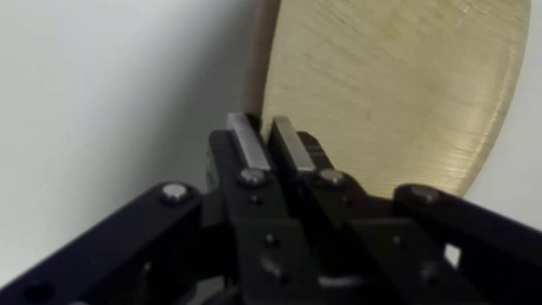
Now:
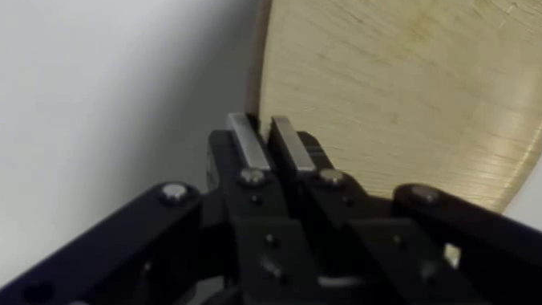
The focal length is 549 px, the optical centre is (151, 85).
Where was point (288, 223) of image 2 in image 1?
on the gripper
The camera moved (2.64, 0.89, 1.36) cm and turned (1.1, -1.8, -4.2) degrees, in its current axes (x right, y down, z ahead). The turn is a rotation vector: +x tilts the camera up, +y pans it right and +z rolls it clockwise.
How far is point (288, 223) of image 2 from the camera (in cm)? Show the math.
Match in image 1: it moves with the camera, so can't triangulate
Estimated depth ≈ 10.0 cm
